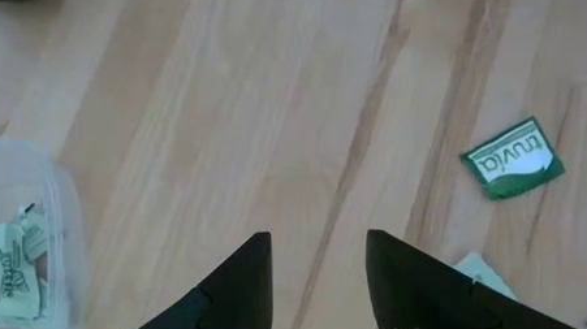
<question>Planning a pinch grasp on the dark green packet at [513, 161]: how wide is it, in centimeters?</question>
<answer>5.0</answer>
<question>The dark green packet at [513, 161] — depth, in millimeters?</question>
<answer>255</answer>
